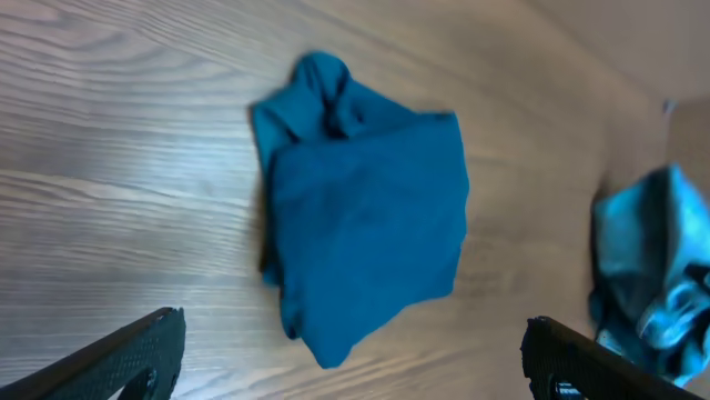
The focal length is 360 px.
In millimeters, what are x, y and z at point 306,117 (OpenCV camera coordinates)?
(-48, -81, 351)

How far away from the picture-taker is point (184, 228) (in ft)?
1.048

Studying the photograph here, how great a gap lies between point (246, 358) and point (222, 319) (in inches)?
1.92

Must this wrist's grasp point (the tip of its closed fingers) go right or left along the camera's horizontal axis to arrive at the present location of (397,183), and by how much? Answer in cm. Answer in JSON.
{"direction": "right", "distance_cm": 4.3}

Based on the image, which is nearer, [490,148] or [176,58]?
[176,58]

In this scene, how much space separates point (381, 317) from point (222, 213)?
0.191m

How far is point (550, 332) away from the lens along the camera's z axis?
3.28 inches

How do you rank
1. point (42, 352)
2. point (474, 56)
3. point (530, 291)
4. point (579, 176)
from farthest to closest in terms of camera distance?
point (579, 176) > point (530, 291) > point (474, 56) > point (42, 352)

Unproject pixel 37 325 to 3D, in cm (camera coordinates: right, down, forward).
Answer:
(-24.0, 9.3, 26.9)

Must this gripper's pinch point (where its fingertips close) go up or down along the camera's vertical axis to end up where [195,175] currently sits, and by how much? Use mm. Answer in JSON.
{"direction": "up", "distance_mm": 57}

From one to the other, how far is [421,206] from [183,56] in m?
0.266

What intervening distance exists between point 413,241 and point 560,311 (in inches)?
17.23

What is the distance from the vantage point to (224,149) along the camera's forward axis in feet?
1.098

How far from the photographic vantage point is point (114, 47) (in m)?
0.287

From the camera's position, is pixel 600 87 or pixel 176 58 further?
pixel 600 87

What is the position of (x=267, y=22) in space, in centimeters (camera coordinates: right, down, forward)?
(-8.7, -17.4, 35.1)

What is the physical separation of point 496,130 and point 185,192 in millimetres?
432

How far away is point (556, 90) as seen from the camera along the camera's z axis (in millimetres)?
614

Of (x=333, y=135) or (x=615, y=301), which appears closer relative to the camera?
(x=333, y=135)

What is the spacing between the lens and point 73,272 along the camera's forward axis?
0.914ft

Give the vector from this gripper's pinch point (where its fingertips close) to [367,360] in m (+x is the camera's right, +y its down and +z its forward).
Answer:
(0.015, 0.156, 0.334)

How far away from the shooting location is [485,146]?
1.719ft

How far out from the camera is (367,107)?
15.24 inches

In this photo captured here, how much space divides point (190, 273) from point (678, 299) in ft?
2.310

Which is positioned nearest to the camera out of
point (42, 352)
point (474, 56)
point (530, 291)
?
point (42, 352)

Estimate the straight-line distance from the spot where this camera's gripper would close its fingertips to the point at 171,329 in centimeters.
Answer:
4.6

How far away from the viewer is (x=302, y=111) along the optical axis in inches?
13.71
